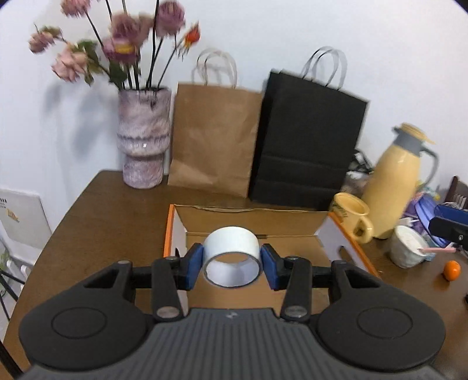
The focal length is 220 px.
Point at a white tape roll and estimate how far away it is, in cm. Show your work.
Pixel: (231, 243)
Edges: (203, 257), (260, 257)
Size in the image = 260 - 203 = 57 px
Real size ≈ 3.7 cm
Distance from the camera = focal length × real size / size in the image = 220 × 3.7 / 57 = 14.3 cm
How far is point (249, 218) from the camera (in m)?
0.418
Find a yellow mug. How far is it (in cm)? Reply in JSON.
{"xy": [351, 213], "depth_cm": 45.6}
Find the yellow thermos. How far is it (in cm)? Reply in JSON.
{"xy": [395, 181], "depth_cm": 43.7}
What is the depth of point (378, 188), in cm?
47.7
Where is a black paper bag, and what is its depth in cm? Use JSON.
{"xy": [307, 146], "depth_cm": 49.6}
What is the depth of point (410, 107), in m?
0.551
